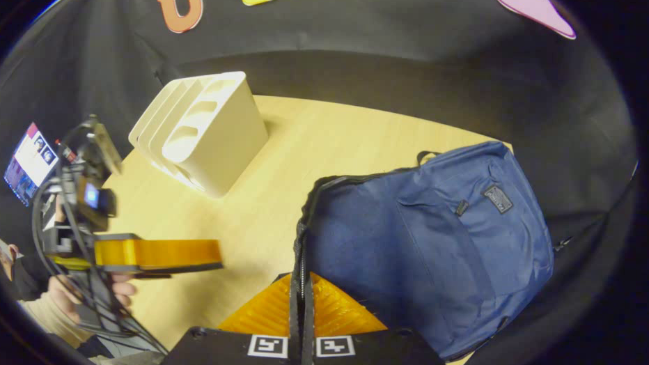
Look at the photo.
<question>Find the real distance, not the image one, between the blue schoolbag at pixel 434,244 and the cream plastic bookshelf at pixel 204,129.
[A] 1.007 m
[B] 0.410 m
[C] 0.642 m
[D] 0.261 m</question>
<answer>[B]</answer>
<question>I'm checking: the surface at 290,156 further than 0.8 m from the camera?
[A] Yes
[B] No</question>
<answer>[B]</answer>
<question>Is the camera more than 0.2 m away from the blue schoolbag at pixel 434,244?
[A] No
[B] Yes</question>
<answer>[B]</answer>
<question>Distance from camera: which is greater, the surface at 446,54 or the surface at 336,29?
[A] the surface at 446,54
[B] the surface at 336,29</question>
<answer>[B]</answer>
